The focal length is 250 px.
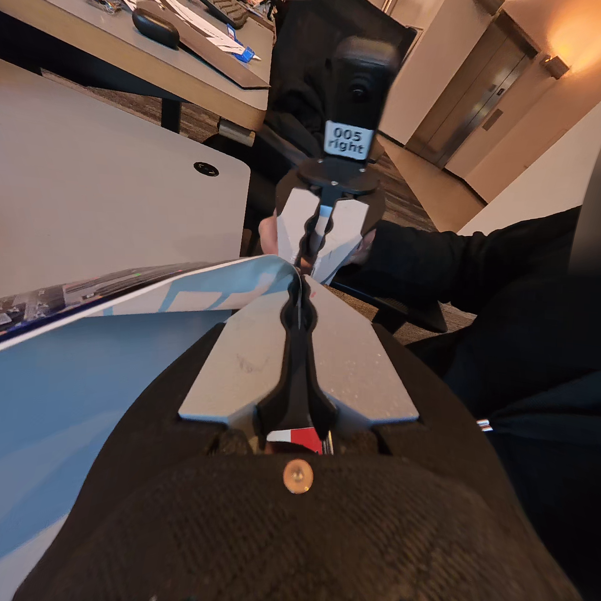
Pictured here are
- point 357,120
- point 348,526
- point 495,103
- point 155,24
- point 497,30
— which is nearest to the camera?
point 348,526

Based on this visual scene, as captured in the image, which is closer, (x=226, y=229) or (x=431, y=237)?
(x=226, y=229)

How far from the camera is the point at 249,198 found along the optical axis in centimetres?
81.3

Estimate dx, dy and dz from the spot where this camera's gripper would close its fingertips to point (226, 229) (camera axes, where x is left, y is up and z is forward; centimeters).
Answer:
(8.9, 7.1, 15.3)

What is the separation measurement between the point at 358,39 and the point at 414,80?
19.092 ft

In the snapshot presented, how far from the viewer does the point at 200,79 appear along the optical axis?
34.9 centimetres

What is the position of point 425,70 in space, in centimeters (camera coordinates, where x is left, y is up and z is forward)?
(-208.8, 384.8, 422.0)

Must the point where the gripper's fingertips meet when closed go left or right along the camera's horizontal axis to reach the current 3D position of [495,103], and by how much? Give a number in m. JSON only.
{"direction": "right", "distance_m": 3.439}

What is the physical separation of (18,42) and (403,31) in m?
1.11

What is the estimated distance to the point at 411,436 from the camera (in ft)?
0.20

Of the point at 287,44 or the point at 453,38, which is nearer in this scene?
the point at 287,44

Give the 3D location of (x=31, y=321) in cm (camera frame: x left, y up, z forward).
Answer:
(8.5, -0.7, 7.9)

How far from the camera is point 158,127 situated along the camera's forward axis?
38.0 centimetres

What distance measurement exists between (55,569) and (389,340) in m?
0.09

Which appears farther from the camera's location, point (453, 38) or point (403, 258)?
point (453, 38)

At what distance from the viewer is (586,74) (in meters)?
3.59

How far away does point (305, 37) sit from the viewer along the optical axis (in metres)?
0.93

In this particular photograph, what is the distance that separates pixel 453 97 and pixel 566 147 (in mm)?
3530

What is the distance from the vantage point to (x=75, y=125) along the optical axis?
0.30 m

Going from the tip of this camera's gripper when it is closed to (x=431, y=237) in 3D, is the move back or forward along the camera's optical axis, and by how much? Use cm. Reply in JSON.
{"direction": "forward", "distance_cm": 21.9}

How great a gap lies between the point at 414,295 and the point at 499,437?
0.24 meters

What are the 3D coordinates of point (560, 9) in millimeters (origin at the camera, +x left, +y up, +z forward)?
(-3751, 4189, 3634)

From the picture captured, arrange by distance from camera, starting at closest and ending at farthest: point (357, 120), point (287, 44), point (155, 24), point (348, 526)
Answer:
point (348, 526), point (357, 120), point (155, 24), point (287, 44)

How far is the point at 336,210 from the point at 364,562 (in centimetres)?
19.3

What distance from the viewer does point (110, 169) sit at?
282mm

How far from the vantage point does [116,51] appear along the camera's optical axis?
0.32 meters

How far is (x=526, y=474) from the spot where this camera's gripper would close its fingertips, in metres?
0.20
